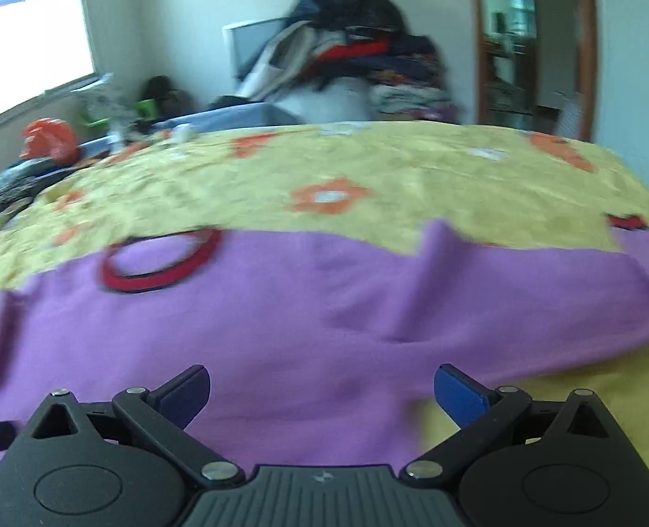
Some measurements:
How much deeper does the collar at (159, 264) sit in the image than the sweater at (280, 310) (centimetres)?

7.3cm.

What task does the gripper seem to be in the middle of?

Handling or folding a garment

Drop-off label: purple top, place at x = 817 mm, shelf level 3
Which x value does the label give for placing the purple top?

817 mm

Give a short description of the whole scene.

A purple long-sleeved top with a dark red neckband lies on a yellow-green bedspread with orange flowers, with a black gripper in the foreground. Behind it are a big pile of clothes, a bright window on the left and a wood-framed opening or mirror on the right.

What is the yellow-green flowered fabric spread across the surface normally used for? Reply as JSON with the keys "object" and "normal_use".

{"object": "flowered bedspread", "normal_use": "covering a bed"}

